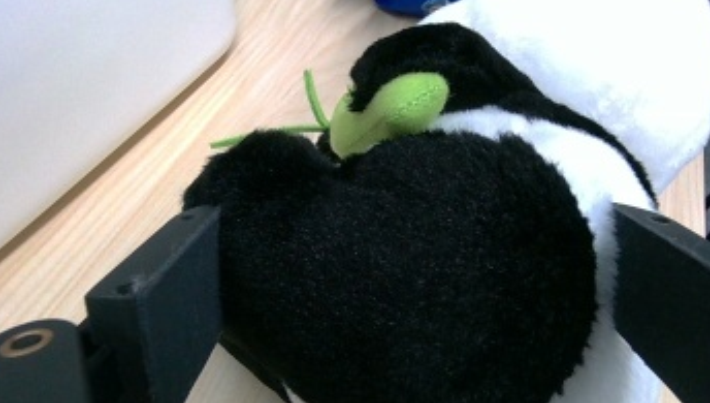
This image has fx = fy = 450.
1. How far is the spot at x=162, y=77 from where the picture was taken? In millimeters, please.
about 247 millimeters
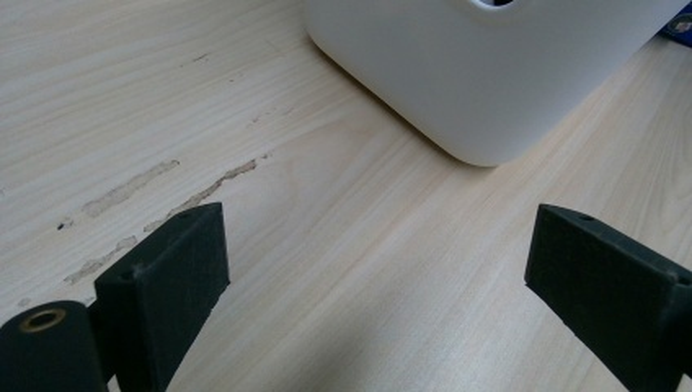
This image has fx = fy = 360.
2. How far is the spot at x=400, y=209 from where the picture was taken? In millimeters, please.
about 188 millimeters
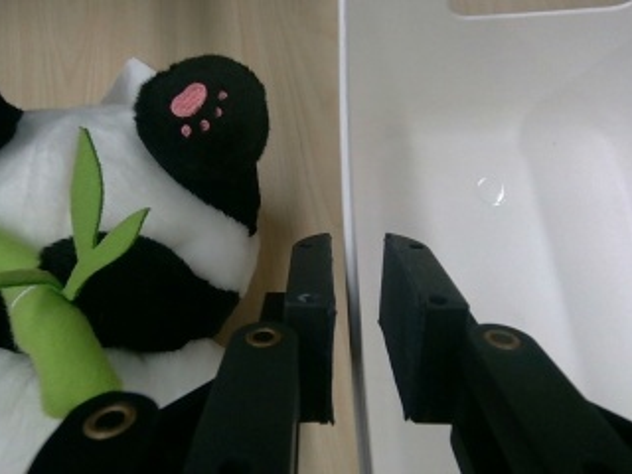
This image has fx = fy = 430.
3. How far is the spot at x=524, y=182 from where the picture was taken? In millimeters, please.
about 244 millimeters
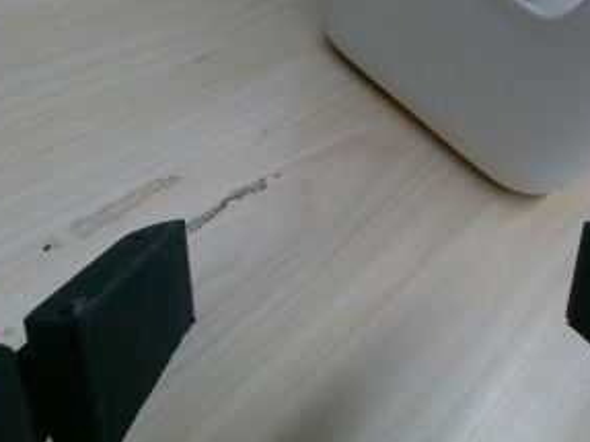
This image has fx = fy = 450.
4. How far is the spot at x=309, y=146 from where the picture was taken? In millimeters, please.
about 215 millimeters
